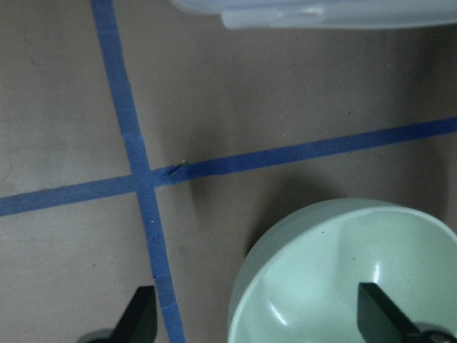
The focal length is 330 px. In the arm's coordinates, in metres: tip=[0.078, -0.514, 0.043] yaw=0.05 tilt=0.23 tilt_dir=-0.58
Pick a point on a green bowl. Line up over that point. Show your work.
Green bowl: pixel (294, 294)
Spot straight below the gripper: (246, 272)
Gap right in the picture ≈ 0.038 m
Gap up in the picture ≈ -0.038 m
Picture right, in the arm's axes = (cos(yaw), sin(yaw)) = (cos(0.05), sin(0.05)) = (0.999, 0.050)
Picture up, in the arm's axes = (-sin(yaw), cos(yaw)) = (-0.050, 0.999)
Move = gap right × picture right + gap up × picture up = 0.038 × (0.999, 0.050) + (-0.038) × (-0.050, 0.999) = (0.040, -0.036) m
Goal = tip + move = (0.078, -0.514) + (0.040, -0.036) = (0.118, -0.550) m
Length of the move = √(0.040² + (-0.036)²) = 0.054 m
Lined up before the move (within 0.02 m)? 0.054 ≥ 0.02, so no
